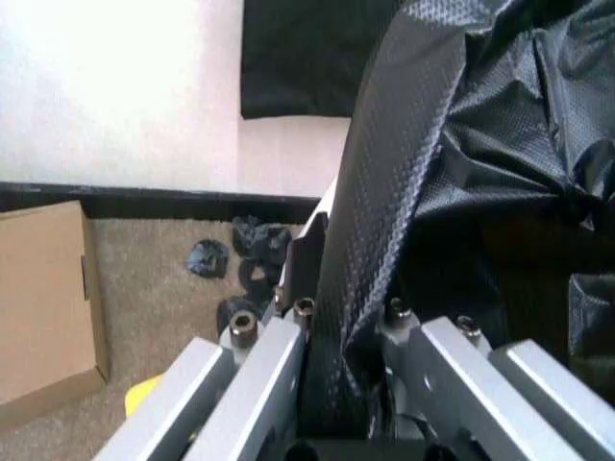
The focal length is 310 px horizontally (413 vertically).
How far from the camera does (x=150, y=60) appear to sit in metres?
0.331

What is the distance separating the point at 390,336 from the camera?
0.093m

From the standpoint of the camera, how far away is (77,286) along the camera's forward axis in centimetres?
37.5

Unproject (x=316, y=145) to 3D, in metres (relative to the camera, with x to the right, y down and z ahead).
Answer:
(0.016, -0.096, 0.459)

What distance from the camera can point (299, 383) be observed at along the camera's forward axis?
0.290 ft

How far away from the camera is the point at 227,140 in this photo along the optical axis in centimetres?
43.0

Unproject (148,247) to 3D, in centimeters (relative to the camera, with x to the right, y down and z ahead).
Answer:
(-24.7, 1.8, 48.4)

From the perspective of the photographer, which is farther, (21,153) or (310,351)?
(21,153)

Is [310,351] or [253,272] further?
[253,272]

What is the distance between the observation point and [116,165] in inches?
16.62

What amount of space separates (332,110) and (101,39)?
247 millimetres

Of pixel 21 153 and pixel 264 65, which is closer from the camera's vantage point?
pixel 264 65

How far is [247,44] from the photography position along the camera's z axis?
30.0cm

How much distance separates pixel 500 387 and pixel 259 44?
300 millimetres

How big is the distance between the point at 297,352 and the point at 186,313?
41.5 centimetres

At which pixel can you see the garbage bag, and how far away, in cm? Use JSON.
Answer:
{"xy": [360, 241], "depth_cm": 8.5}

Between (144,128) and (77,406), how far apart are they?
26.8 centimetres

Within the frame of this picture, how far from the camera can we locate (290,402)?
84mm
